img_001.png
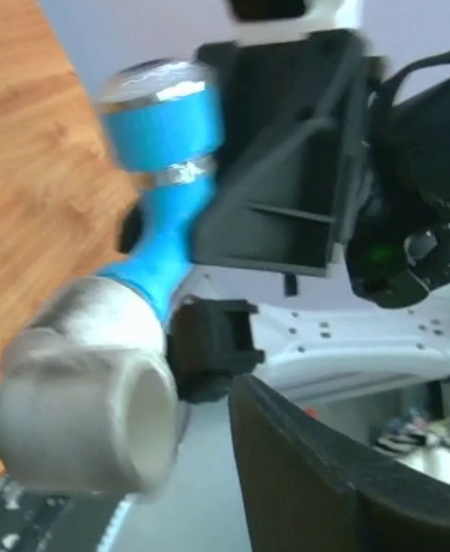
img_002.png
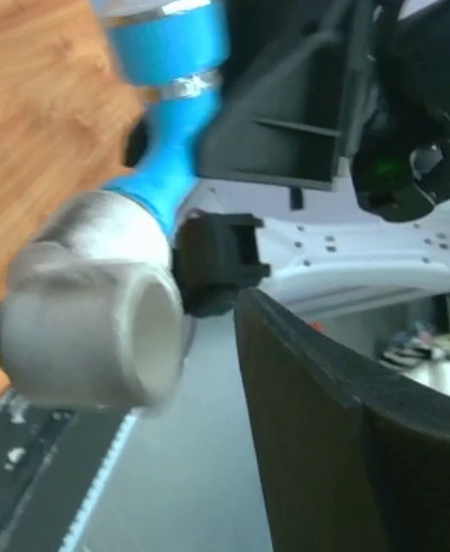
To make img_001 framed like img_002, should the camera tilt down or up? down
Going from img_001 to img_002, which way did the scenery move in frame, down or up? up
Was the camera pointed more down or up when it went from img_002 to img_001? up
